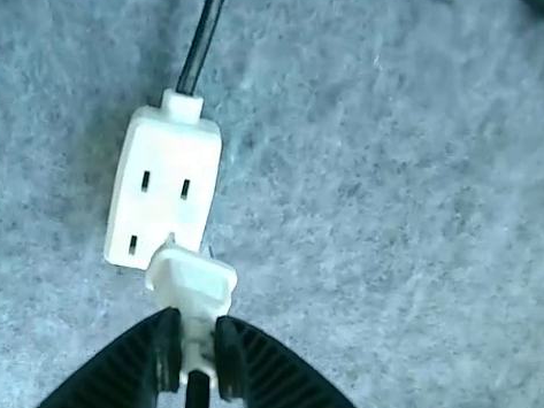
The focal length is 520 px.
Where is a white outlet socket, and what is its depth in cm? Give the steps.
Pixel: (165, 191)
Endpoints: (146, 265), (184, 96)
Span in the image = √((184 - 146)² + (265 - 96)²) = 173 px
Real span ≈ 5.4 cm
Distance from the camera = focal length × real span / span in the image = 520 × 5.4 / 173 = 16.2 cm
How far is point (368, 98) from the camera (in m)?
0.167
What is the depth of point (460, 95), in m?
0.169
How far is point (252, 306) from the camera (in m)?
0.194
